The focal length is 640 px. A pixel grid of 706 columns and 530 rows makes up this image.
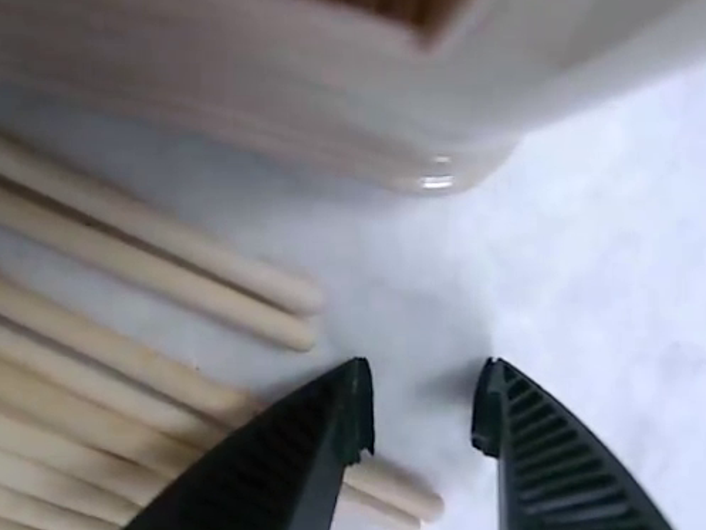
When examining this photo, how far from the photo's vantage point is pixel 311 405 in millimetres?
113

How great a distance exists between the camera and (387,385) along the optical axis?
0.427 ft

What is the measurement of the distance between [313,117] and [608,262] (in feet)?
0.218

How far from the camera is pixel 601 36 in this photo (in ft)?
0.386

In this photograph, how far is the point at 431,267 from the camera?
0.126 m

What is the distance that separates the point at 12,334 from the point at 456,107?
89mm

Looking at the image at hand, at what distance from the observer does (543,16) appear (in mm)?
115

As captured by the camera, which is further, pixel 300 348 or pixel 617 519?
pixel 300 348

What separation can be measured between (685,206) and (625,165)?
0.053 ft

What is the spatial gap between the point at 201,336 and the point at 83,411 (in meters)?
0.024

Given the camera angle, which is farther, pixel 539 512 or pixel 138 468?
pixel 138 468

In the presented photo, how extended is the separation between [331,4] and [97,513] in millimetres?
101

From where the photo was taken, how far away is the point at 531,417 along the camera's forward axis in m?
0.106

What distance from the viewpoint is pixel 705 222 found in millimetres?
130

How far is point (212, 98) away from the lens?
11.5 cm

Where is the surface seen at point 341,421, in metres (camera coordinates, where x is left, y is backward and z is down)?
(0.002, -0.112, 0.027)

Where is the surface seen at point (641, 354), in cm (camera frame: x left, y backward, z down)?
(-6.2, -13.4, 1.9)

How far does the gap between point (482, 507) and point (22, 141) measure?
0.115m

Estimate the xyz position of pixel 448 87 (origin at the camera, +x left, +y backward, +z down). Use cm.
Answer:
(-1.7, -11.7, -3.2)

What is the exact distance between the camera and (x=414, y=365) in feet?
0.425
